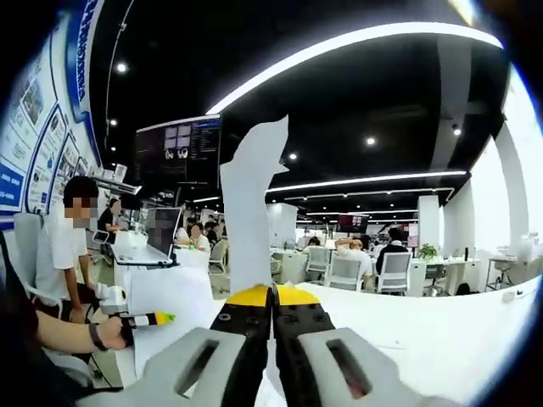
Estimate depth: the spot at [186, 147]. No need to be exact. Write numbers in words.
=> seventy-seven centimetres
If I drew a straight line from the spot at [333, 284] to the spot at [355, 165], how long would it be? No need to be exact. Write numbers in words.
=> two hundred sixty-seven centimetres
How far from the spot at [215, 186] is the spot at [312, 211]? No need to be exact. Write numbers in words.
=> four hundred ninety-one centimetres
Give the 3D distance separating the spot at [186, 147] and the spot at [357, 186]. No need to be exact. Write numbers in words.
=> five hundred two centimetres
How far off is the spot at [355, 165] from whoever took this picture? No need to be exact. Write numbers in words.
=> three hundred sixty-five centimetres
